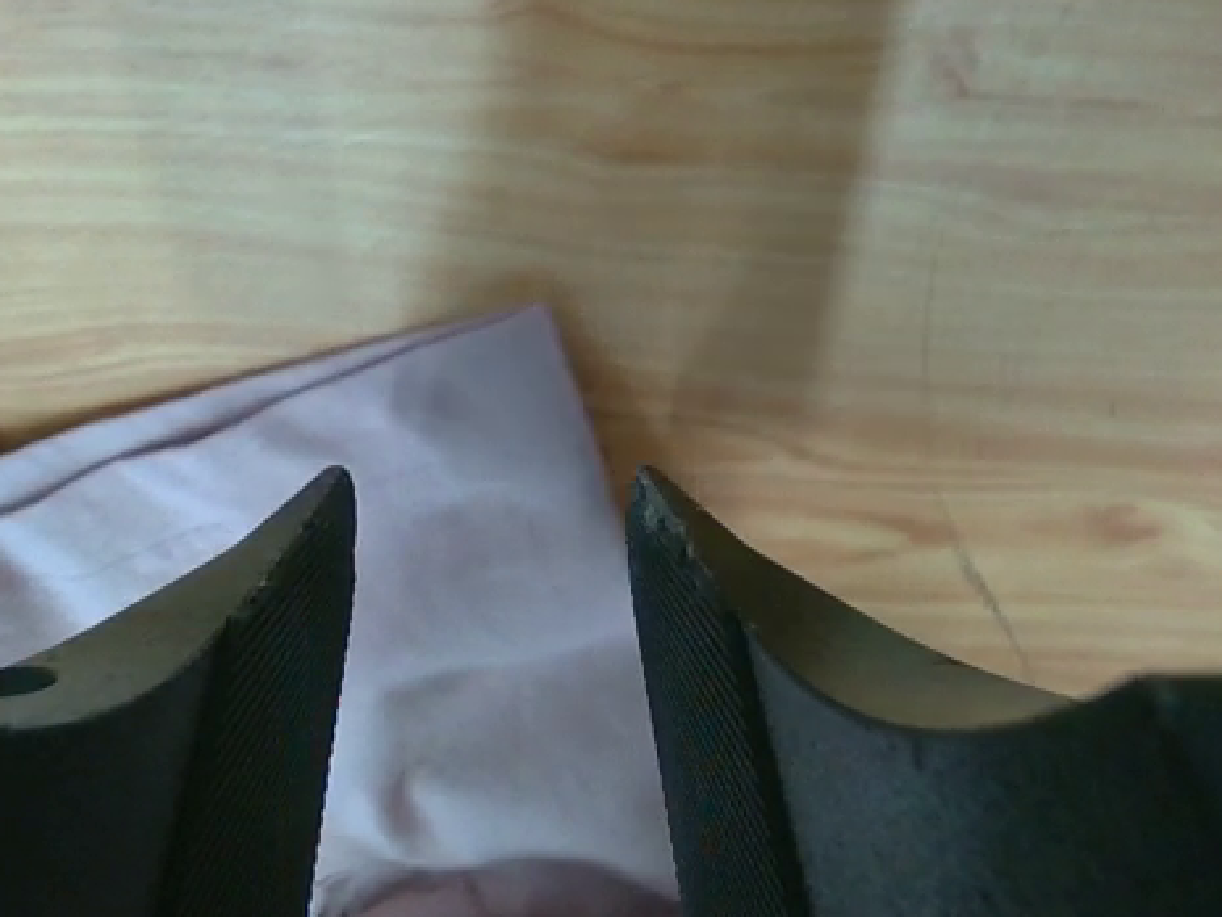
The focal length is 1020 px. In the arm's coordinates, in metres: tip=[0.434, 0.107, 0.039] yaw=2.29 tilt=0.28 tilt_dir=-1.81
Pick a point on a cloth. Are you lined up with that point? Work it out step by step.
Cloth: at (495, 828)
Spot straight below the gripper: (506, 425)
Error right in the picture: about 0.001 m
Error up in the picture: about -0.095 m
Picture right, in the arm's axes = (cos(yaw), sin(yaw)) = (cos(2.29), sin(2.29)) = (-0.659, 0.752)
Picture up, in the arm's axes = (-sin(yaw), cos(yaw)) = (-0.752, -0.659)
Move = error right * picture right + error up * picture up = 0.001 * (-0.659, 0.752) + (-0.095) * (-0.752, -0.659) = (0.071, 0.063) m
New position = tip + move = (0.434, 0.107) + (0.071, 0.063) = (0.505, 0.170) m
Distance to move = sqrt(0.071^2 + 0.063^2) = 0.095 m
Lined up (within 0.02 m)? 0.095 >= 0.02, so no
